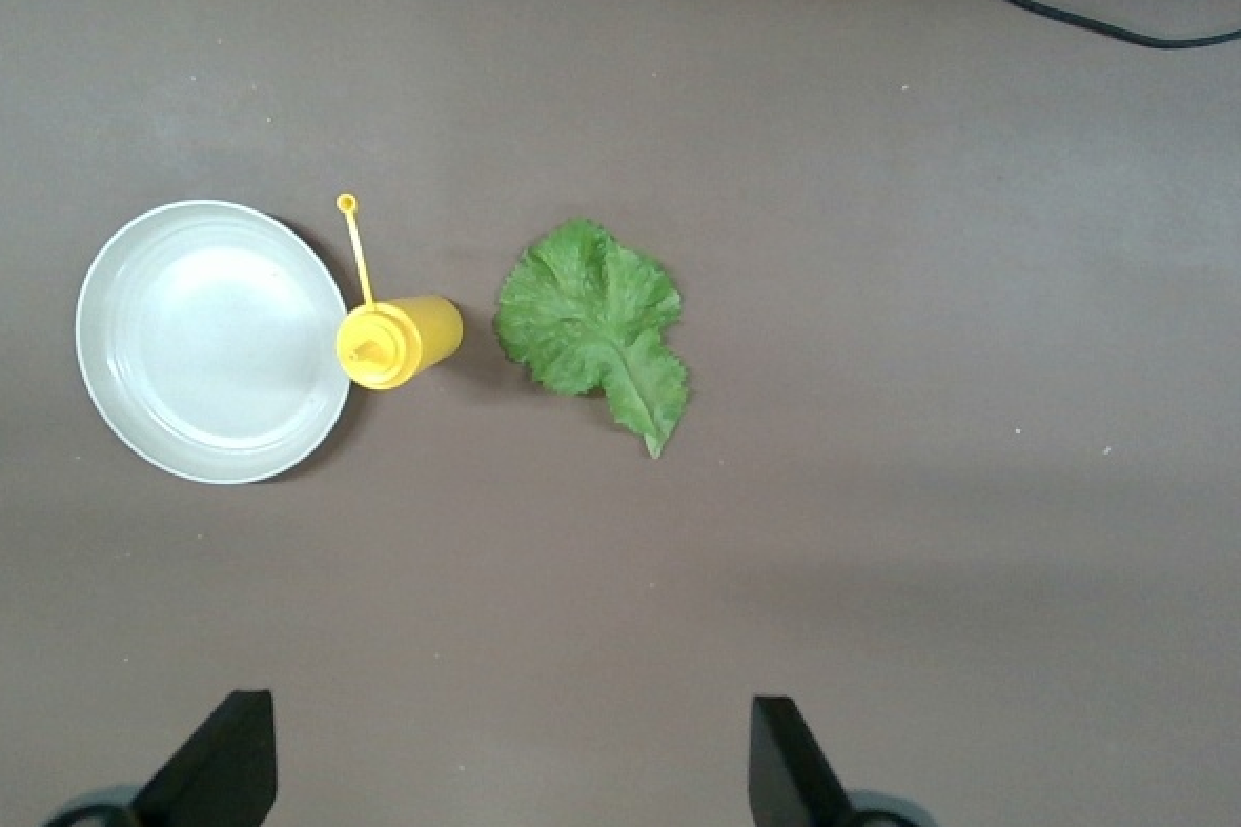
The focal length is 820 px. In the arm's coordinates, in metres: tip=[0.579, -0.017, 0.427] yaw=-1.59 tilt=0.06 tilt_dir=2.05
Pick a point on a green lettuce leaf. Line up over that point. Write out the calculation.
Green lettuce leaf: at (590, 304)
Where the gripper would land: (584, 414)
Gap right in the image ≈ 0.005 m
Gap up in the image ≈ 0.079 m
Image right, in the arm's axes = (cos(yaw), sin(yaw)) = (cos(-1.59), sin(-1.59)) = (-0.019, -1.000)
Image up, in the arm's axes = (-sin(yaw), cos(yaw)) = (1.000, -0.019)
Move = gap right × image right + gap up × image up = 0.005 × (-0.019, -1.000) + 0.079 × (1.000, -0.019) = (0.079, -0.007) m
Goal = tip + move = (0.579, -0.017) + (0.079, -0.007) = (0.658, -0.024) m
Length of the move = √(0.079² + (-0.007)²) = 0.079 m
Lined up already (within 0.02 m)? 0.079 ≥ 0.02, so no
